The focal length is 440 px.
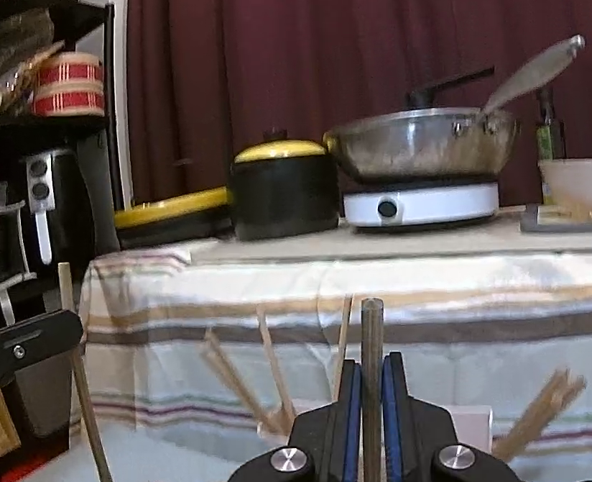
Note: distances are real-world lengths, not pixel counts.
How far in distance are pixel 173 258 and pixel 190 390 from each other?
0.242m

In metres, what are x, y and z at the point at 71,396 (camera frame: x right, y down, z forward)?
(-0.531, 0.342, 0.875)

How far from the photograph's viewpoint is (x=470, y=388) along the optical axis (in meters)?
0.455

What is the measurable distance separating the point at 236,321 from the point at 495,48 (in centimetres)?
78.9

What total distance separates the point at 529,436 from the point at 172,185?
123.9 cm

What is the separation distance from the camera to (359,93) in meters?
1.048

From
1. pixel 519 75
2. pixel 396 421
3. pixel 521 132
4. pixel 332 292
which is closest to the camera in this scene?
pixel 396 421

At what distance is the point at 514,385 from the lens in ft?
1.401

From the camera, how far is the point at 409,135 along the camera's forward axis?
0.567 metres

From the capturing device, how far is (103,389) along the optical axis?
82.7 centimetres

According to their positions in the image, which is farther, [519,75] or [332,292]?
[332,292]

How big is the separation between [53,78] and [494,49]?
3.630ft

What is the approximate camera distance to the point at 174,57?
1.229 meters

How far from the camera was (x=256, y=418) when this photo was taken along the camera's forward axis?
32.8 cm

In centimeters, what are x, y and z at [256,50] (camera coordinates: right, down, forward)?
(-12.4, -52.2, 113.6)

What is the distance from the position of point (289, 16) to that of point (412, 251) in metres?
0.850

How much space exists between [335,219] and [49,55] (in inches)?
35.07

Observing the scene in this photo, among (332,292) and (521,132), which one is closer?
(332,292)

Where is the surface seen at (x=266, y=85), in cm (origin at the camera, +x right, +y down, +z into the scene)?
(-9.1, -41.9, 114.7)

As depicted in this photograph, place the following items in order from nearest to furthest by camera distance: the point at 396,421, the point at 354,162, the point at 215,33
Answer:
the point at 396,421 → the point at 354,162 → the point at 215,33

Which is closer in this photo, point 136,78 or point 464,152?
point 464,152

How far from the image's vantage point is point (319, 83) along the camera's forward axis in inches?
43.73

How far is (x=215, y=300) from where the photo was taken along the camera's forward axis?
64.6 centimetres
